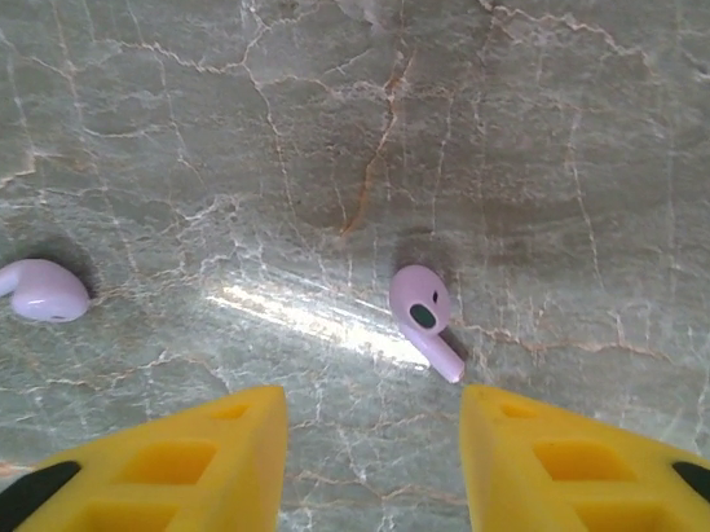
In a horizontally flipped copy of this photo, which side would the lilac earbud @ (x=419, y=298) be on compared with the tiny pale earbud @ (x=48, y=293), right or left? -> left
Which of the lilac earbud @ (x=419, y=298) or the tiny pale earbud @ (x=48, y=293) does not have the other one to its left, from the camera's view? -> the tiny pale earbud
